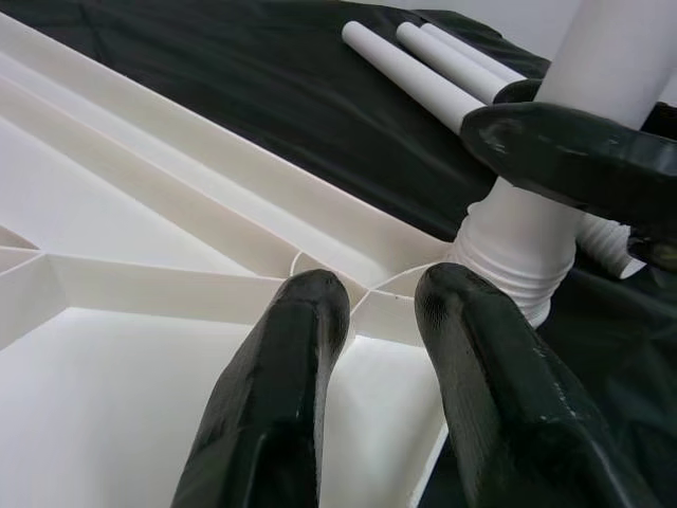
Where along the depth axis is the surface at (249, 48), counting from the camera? Its depth is about 39.8 cm.
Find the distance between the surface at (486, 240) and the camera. It's 17.0 cm away.
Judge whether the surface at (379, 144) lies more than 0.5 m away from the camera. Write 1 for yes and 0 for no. 0
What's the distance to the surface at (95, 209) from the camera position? 20.9 cm.
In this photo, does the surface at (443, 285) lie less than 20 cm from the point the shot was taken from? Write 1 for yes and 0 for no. 1
